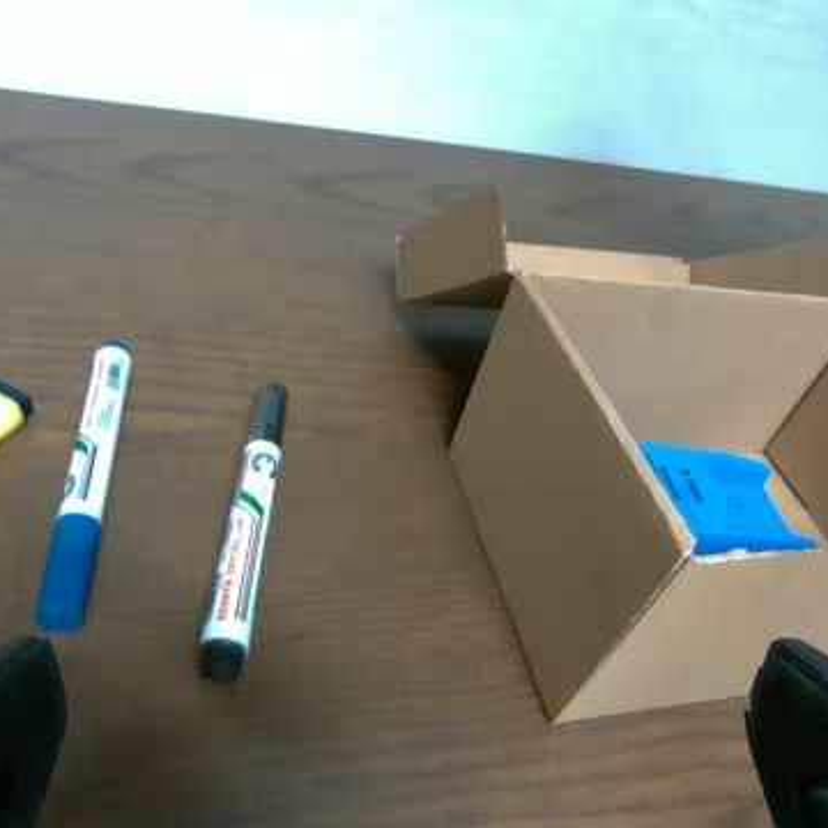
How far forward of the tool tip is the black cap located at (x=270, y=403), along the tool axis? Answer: Looks like 0.225m.
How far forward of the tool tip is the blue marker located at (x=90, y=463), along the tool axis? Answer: Looks like 0.170m.
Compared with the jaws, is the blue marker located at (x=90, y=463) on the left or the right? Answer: Hmm, left.
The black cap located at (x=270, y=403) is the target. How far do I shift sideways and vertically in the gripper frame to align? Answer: Move 0.057m left and 0.067m down.
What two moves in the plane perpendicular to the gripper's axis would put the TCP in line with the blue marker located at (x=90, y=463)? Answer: Shift 0.115m left and 0.066m down.
